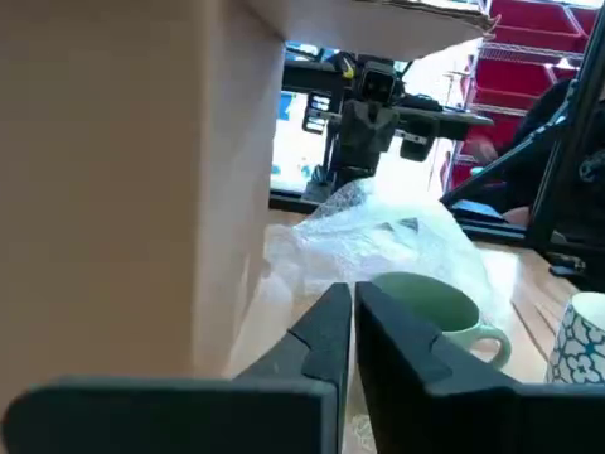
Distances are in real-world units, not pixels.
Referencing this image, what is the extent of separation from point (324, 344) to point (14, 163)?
0.171 metres

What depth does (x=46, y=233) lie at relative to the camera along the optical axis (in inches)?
7.31

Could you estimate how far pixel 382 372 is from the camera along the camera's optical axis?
0.247ft

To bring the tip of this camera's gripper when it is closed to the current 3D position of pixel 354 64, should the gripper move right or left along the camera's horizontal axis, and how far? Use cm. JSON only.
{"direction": "right", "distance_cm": 5.8}

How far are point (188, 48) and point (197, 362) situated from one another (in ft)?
0.492

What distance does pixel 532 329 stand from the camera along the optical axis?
0.416 meters

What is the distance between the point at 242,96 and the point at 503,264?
49.2 centimetres

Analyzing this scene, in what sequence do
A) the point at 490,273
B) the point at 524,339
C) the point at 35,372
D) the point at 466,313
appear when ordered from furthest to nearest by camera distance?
the point at 490,273 → the point at 524,339 → the point at 466,313 → the point at 35,372

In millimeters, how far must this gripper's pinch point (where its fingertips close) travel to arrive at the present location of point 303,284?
337

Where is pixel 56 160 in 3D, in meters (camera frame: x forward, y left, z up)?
(0.173, 0.103, 0.028)

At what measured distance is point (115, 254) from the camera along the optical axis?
187mm

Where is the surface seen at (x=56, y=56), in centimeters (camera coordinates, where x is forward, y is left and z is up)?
(15.8, 9.4, 6.5)

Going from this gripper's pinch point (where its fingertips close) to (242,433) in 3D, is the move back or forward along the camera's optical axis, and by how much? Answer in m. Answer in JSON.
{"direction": "back", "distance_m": 0.073}

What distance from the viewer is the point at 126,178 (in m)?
0.174

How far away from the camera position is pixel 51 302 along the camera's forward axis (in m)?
0.199

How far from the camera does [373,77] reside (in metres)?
0.528

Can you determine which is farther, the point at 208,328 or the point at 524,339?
the point at 524,339

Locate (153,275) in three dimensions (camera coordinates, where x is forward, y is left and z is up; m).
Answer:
(0.189, 0.068, -0.022)

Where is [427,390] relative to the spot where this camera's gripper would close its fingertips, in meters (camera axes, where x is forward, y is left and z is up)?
(-0.054, -0.004, -0.002)

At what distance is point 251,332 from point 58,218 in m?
0.208

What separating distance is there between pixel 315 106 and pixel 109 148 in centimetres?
43.5

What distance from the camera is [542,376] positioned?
34.8cm

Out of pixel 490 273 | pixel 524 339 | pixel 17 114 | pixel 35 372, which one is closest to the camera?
pixel 17 114

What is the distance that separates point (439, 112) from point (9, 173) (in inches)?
20.42

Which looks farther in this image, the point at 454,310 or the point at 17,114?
the point at 454,310

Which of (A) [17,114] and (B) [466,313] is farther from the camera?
(B) [466,313]

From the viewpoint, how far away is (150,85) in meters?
0.160
